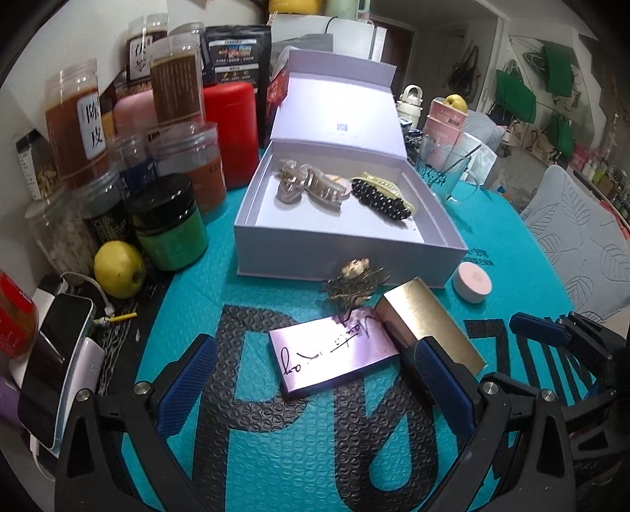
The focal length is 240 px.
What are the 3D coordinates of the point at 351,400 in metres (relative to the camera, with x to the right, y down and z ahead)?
(0.027, 0.099, 0.157)

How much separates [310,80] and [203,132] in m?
0.31

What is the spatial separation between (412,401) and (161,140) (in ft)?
1.14

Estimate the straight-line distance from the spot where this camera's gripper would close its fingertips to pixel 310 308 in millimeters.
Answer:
78

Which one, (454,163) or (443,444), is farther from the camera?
(454,163)

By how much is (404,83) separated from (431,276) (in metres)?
3.97

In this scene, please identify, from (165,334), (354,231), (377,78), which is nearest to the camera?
(165,334)

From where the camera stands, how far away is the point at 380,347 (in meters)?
0.17

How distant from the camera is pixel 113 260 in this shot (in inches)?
6.36

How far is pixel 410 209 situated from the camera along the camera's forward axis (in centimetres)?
31.6

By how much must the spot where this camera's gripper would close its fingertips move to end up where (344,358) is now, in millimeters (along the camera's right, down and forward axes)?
(22, 32, 34)

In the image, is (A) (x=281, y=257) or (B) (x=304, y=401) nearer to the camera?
(B) (x=304, y=401)

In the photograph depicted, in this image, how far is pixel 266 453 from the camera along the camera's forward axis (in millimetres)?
122

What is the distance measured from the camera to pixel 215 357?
0.10 metres

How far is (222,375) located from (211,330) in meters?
0.04

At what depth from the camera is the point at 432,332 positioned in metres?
0.16

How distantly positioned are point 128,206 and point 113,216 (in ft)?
0.11

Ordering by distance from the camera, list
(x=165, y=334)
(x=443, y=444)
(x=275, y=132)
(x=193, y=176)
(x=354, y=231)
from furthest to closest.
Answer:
(x=275, y=132), (x=354, y=231), (x=193, y=176), (x=165, y=334), (x=443, y=444)

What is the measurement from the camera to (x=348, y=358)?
16.5cm

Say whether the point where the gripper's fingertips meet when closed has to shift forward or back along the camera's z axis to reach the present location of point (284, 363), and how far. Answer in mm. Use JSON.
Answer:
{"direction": "forward", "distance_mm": 27}

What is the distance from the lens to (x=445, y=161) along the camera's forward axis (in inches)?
11.74

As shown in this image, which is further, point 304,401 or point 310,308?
point 310,308

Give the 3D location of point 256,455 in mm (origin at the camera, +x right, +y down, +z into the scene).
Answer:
(-38, 124, 120)

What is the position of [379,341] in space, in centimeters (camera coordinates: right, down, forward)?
(5.1, 5.8, 17.6)

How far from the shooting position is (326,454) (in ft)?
0.41

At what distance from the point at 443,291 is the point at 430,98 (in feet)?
10.14

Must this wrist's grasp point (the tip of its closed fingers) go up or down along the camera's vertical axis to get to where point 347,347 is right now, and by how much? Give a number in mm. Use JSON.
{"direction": "down", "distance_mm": 25}
